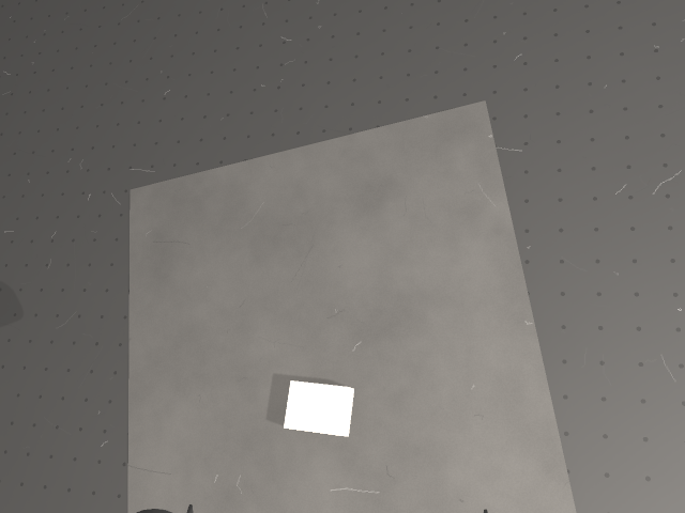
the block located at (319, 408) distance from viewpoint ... 0.353 m
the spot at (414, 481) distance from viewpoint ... 0.340 m
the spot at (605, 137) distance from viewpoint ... 0.367 m
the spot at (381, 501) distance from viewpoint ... 0.341 m
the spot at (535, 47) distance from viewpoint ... 0.397 m
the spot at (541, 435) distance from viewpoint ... 0.328 m
